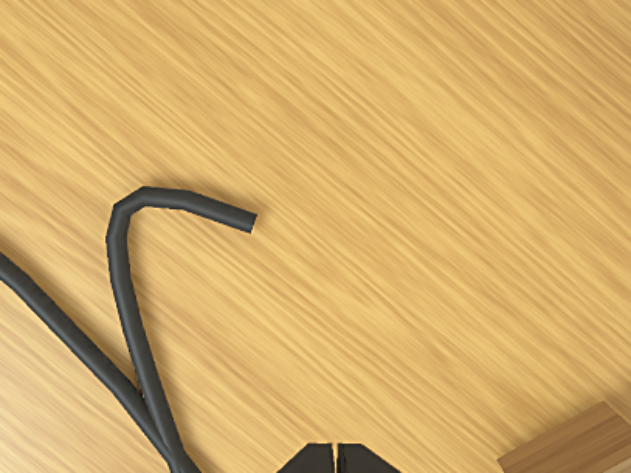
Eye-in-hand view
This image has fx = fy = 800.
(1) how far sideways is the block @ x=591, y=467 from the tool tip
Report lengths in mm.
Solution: right by 66 millimetres
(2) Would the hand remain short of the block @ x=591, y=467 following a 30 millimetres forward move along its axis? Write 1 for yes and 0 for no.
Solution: 1
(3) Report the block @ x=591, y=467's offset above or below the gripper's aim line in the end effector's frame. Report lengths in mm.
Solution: down by 38 millimetres
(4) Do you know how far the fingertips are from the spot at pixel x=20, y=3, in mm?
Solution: around 150 millimetres
